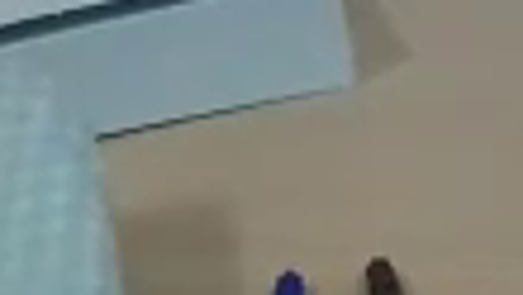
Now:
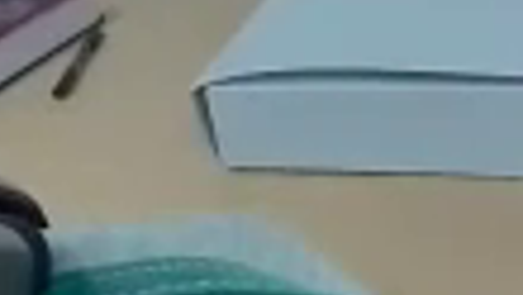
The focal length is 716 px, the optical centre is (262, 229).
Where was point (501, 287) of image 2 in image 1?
[227, 192]
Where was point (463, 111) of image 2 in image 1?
[166, 40]
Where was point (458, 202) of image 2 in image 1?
[181, 139]
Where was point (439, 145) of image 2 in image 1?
[151, 87]
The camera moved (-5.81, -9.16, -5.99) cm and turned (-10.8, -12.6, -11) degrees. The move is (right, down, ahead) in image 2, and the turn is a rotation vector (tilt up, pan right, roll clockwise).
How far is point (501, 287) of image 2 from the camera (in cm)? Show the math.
Match in image 1: (227, 192)
Lens distortion: too large to triangulate
Estimated depth ≈ 33.2 cm
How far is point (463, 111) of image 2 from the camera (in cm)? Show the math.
Match in image 1: (166, 40)
Lens distortion: small
With the camera's turn undone = (166, 40) rotated by (10.8, 12.6, 11) degrees = (377, -114)
Shift in y = -114 - 111 = -225 px
Pixels from centre = -114 - 229 = -343 px
Depth = (focal length * move down - pixels from centre * move ahead) / shift = (716 * (-9.16) - (-343) * (-5.99)) / (-225) = (-6558.56 - 2054.57) / (-225) = -8613.13 / (-225) = 38.3 cm
